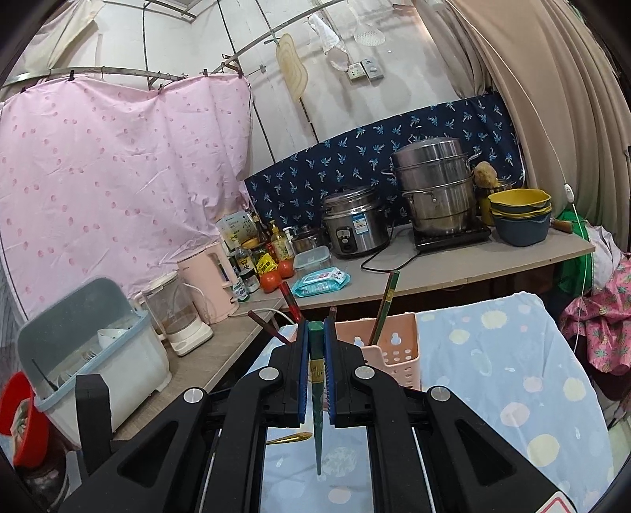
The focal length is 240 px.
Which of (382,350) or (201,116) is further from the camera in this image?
(201,116)

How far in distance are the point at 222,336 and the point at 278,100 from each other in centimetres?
123.9

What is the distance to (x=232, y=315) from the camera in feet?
2.501

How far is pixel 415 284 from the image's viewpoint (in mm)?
623

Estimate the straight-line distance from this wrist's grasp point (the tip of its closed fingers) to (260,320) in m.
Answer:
0.209

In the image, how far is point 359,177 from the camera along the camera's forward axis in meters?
1.097

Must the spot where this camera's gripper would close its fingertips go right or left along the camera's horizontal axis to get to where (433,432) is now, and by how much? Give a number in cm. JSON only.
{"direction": "right", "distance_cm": 3.2}

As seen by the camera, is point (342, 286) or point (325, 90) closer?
point (342, 286)

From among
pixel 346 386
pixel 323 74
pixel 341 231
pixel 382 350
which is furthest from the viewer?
pixel 323 74

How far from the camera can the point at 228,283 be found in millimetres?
759

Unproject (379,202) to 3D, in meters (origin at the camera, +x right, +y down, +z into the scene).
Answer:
(0.247, -0.250, 0.934)

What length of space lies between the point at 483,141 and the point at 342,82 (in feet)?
2.483

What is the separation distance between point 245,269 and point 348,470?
90.5cm

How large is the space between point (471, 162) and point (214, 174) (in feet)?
3.875

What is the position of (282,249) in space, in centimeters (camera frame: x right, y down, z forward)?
(-16.7, -7.3, 115.9)

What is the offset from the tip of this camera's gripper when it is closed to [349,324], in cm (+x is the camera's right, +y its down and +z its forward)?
(4.7, 5.3, 22.8)

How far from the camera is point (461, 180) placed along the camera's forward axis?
0.652 m

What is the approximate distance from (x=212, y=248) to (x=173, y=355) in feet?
1.182

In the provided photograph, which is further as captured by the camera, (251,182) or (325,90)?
(251,182)

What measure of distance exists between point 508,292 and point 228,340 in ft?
2.879

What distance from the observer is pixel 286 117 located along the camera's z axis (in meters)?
1.175

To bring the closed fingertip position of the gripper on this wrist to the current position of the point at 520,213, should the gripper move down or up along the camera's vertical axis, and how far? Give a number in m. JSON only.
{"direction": "up", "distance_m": 0.185}

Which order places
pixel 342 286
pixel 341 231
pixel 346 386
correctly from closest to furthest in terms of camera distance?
pixel 346 386
pixel 342 286
pixel 341 231

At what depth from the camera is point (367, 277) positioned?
772 millimetres

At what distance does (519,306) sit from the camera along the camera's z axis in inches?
15.66

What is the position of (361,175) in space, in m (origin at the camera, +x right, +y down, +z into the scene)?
(0.209, -0.423, 1.091)

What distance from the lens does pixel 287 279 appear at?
1.014 metres
